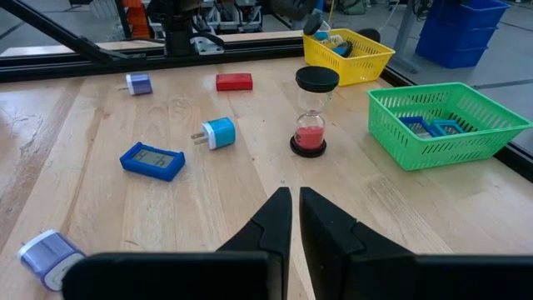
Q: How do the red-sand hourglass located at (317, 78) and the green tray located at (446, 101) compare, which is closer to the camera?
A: The red-sand hourglass.
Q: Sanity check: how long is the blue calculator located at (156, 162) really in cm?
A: Approx. 6.6 centimeters.
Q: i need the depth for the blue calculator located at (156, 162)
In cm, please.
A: Approx. 29.9 centimeters.
